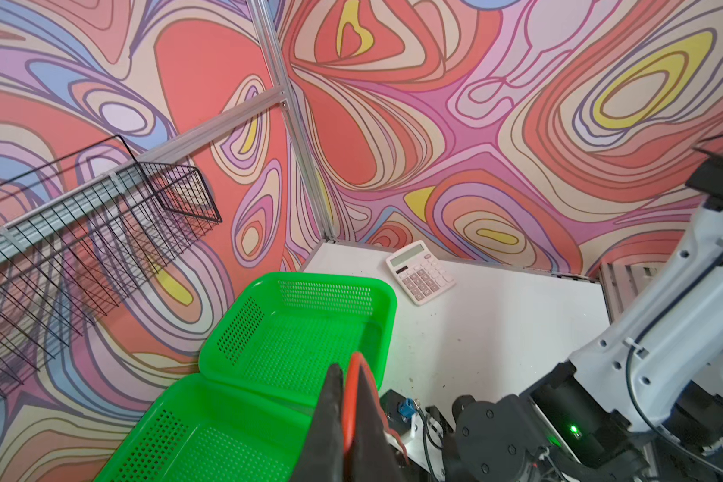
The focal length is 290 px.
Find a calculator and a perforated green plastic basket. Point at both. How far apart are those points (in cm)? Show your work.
Calculator: pixel (422, 276), depth ≈ 71.8 cm
Perforated green plastic basket: pixel (298, 321), depth ≈ 71.3 cm
Difference across the image ≈ 32.4 cm
Depth difference = 71.8 - 71.3 = 0.5 cm
Total distance = sqrt(difference across the image^2 + depth difference^2) = sqrt(32.4^2 + 0.5^2) = 32.4 cm
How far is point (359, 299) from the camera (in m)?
0.662
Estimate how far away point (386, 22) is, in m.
0.576
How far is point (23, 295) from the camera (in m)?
0.400
